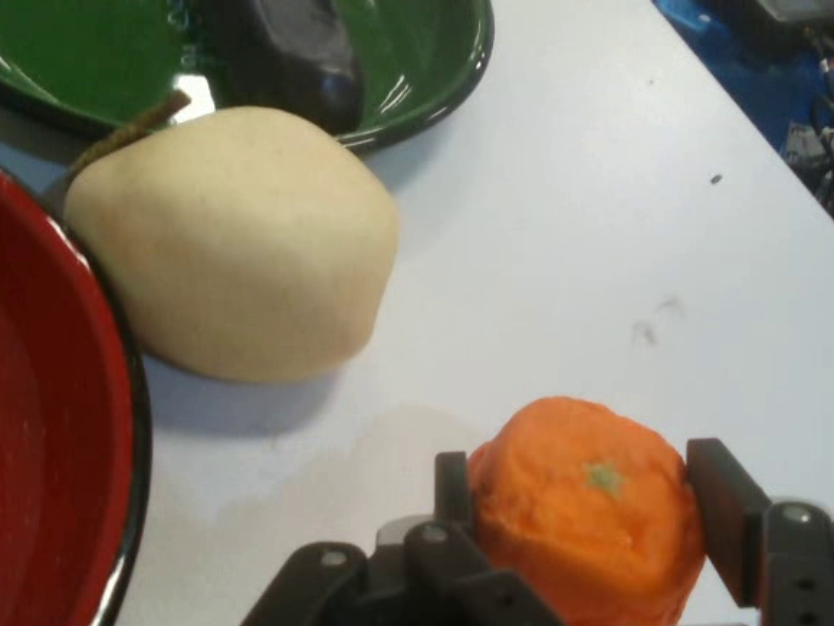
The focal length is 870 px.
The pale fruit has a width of 3.5 inches.
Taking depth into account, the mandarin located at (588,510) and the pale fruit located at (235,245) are 4.2 inches apart.
